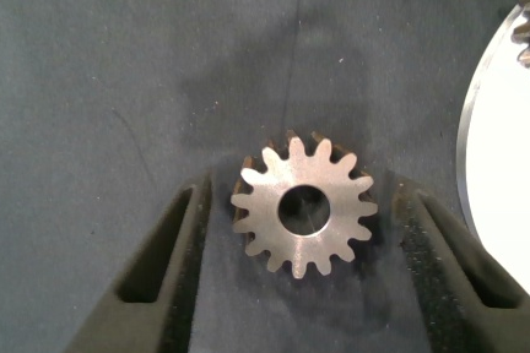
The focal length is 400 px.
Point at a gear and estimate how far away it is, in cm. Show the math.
Position in the image: (302, 208)
Edges: (248, 241), (359, 171)
Size in the image = √((359 − 248)² + (241 − 171)²) = 131 px
Real size ≈ 4.2 cm
Depth = focal length × real size ÷ size in the image = 400 × 4.2 ÷ 131 = 12.8 cm
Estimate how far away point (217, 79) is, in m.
0.128
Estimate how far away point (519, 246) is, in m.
0.137
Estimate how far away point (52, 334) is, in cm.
15.1
